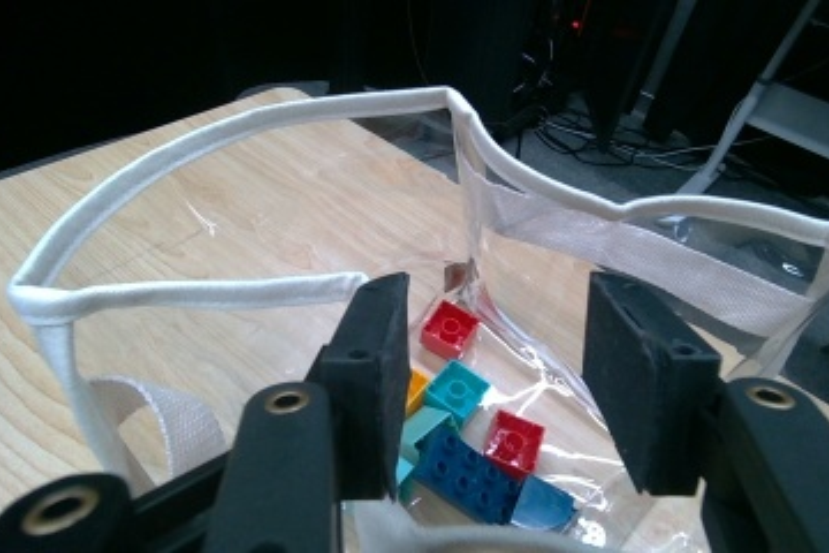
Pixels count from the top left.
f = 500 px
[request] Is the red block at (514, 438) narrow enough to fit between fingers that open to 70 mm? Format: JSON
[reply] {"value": true}
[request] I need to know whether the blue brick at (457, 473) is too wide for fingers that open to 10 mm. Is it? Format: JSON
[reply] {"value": true}
